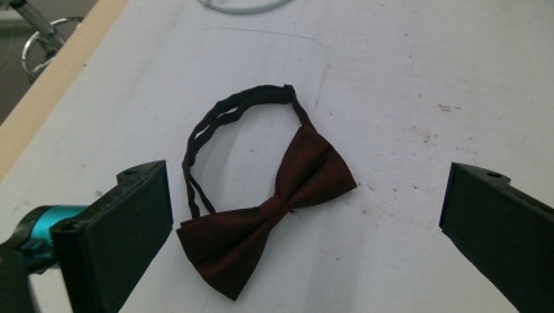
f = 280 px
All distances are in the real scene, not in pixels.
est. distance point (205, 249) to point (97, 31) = 300 millimetres.
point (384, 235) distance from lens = 191 millimetres.
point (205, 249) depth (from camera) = 177 millimetres.
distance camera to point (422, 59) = 248 millimetres.
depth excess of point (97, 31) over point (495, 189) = 257 millimetres.
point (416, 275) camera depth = 179 millimetres.
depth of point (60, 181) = 237 millimetres.
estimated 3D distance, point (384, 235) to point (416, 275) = 30 millimetres.
